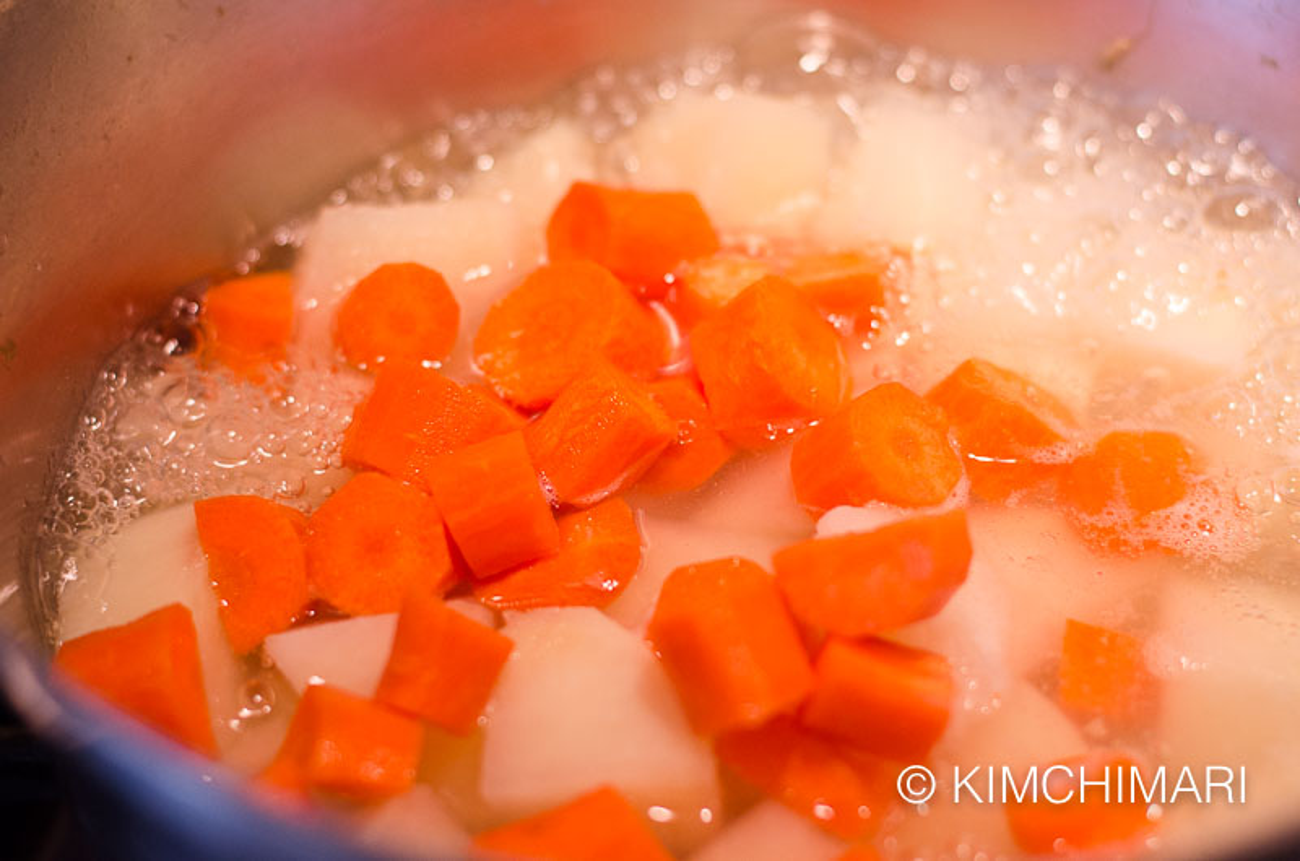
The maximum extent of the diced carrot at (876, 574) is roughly 25 mm.
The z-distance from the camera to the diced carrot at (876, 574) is 212 mm.
